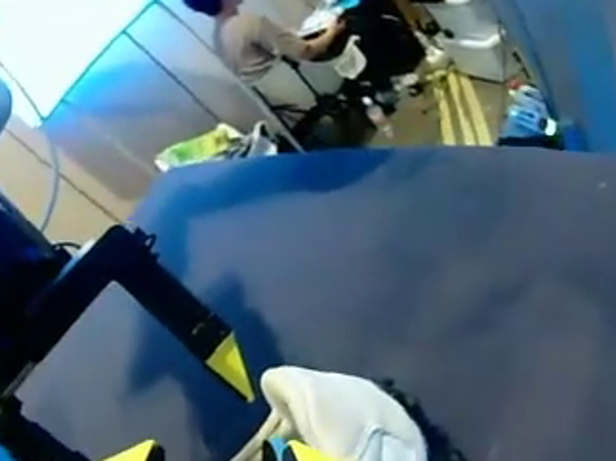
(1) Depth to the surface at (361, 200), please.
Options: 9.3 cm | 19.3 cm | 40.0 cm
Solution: 40.0 cm
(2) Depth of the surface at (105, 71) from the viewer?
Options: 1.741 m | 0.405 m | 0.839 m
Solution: 1.741 m
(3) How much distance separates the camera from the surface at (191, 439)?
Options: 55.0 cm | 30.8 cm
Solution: 30.8 cm
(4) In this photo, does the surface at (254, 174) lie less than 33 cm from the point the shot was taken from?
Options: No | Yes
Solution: No
